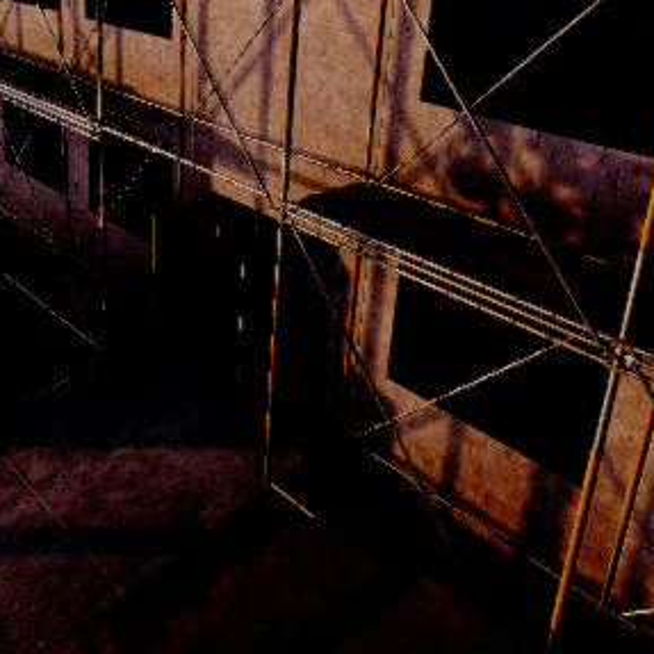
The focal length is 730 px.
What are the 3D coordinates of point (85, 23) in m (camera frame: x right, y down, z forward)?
(-4.69, -5.89, 13.15)

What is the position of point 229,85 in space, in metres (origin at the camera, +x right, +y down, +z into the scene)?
(-1.54, -3.84, 10.94)

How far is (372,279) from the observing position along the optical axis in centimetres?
1024

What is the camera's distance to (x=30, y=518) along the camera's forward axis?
9894 millimetres

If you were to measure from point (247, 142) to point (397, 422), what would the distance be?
475cm

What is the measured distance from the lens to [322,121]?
9.87 m

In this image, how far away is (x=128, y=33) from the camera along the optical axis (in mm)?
12294

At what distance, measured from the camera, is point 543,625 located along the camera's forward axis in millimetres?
9365

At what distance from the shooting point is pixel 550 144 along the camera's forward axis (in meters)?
7.76

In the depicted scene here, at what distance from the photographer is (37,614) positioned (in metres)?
8.82

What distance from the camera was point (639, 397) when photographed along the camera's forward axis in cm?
817

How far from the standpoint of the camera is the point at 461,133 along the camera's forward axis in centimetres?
845

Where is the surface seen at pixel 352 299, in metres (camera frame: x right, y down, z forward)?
(0.34, -0.47, 10.27)
